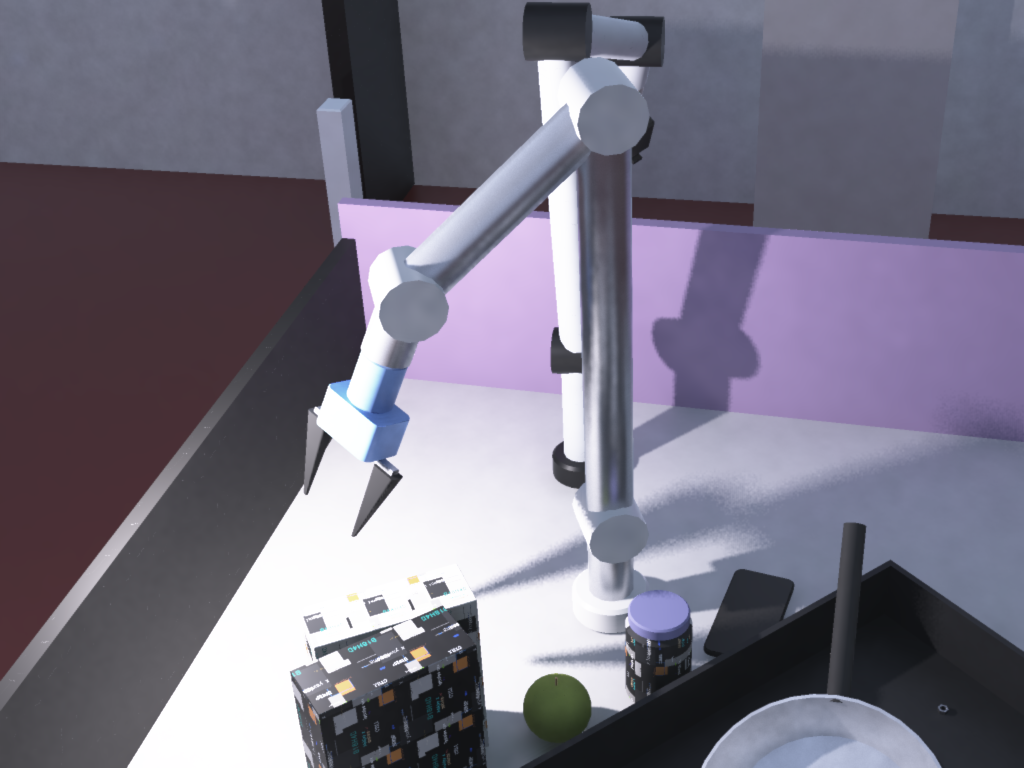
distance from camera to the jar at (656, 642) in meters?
1.43
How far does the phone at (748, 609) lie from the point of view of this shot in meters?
1.60
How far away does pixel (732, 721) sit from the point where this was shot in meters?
1.46
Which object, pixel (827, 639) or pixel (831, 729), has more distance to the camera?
pixel (827, 639)
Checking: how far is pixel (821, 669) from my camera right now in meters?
1.52
